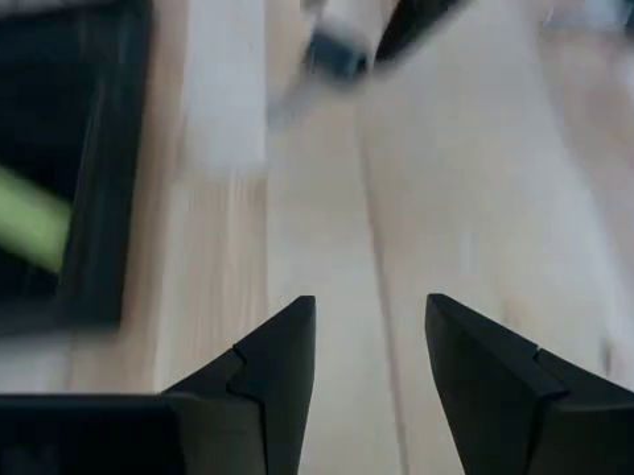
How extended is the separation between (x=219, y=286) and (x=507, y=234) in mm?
120

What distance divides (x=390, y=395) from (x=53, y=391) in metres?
0.127

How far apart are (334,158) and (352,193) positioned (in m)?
0.020

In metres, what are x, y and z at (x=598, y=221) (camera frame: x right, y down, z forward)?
(0.117, -0.007, 0.171)

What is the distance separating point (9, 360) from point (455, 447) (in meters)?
0.172

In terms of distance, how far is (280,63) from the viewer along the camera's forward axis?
0.230 metres

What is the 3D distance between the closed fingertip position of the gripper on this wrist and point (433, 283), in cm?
6.7

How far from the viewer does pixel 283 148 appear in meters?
0.204

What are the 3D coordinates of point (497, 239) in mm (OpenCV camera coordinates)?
(74, 1, 173)

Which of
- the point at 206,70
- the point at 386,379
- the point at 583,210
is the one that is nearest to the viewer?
the point at 386,379

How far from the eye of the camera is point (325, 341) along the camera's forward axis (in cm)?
16.2

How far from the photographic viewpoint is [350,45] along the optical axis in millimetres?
218

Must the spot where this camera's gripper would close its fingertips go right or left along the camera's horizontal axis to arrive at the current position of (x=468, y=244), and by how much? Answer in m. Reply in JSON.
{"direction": "right", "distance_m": 0.048}

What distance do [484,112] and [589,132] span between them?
1.90 inches

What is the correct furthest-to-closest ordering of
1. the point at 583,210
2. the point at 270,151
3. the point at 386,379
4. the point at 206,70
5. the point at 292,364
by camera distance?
the point at 206,70 → the point at 270,151 → the point at 583,210 → the point at 386,379 → the point at 292,364

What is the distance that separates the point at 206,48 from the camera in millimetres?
241

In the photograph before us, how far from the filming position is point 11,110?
228mm

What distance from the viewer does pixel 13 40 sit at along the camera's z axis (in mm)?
256

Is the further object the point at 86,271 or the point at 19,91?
the point at 19,91

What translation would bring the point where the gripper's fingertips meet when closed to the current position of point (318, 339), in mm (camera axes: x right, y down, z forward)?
(-14, 19, 54)

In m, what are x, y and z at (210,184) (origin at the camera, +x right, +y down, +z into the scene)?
(-0.049, -0.025, 0.200)

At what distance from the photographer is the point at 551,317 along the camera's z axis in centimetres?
15.6

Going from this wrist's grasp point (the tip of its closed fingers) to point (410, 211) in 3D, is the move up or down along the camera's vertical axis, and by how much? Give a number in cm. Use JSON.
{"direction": "up", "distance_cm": 3.1}

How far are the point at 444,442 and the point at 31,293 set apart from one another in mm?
166

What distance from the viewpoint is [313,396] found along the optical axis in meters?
0.154

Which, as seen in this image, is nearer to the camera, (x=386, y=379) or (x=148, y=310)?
(x=386, y=379)

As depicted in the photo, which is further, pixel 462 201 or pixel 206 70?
pixel 206 70
